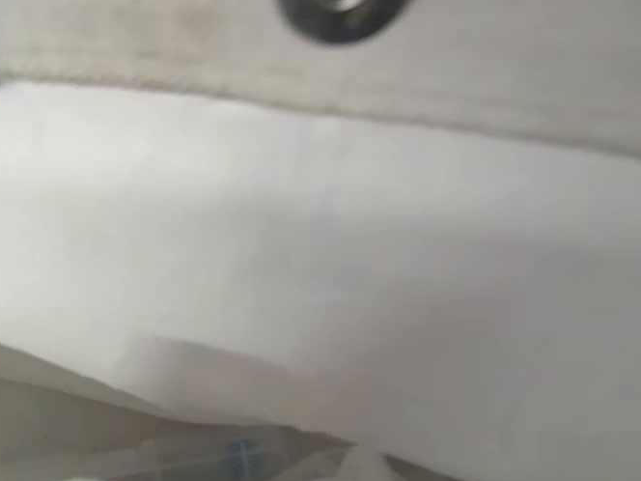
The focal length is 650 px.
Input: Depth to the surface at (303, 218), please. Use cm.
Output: 9.2 centimetres.
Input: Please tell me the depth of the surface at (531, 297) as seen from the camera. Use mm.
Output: 95 millimetres.
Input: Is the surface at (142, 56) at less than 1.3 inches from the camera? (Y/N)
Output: N.
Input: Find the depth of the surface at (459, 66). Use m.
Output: 0.080 metres.
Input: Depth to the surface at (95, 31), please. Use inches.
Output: 3.1 inches.
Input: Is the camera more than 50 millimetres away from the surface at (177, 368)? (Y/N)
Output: Y.
